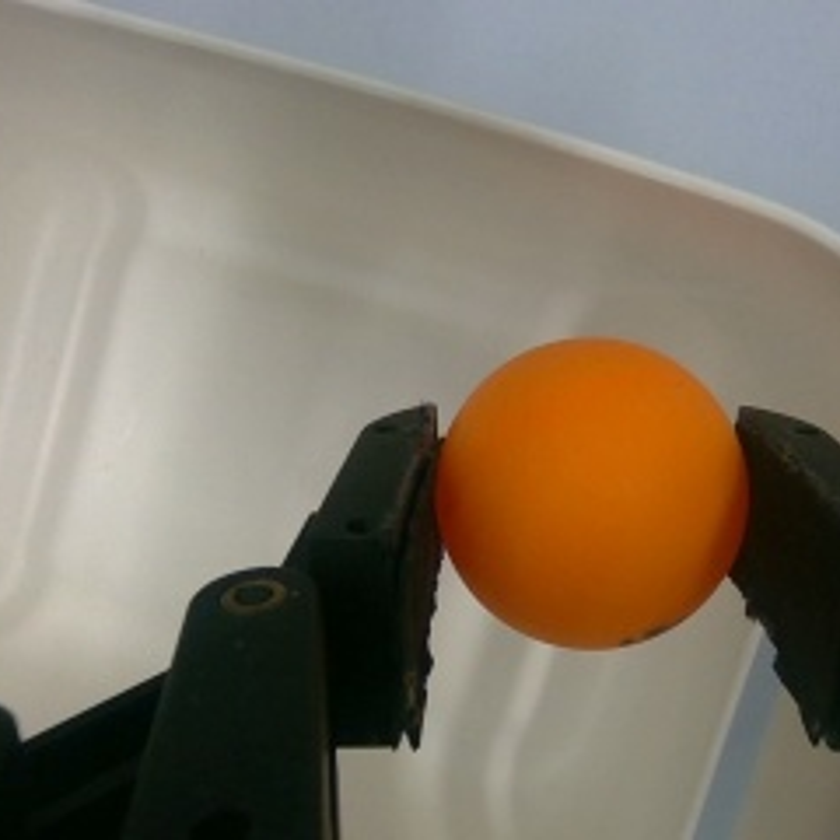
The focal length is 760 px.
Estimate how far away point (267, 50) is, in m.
0.25
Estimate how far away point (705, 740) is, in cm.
25.3
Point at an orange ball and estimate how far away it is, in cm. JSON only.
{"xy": [589, 495], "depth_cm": 7.9}
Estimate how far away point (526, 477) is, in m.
0.08
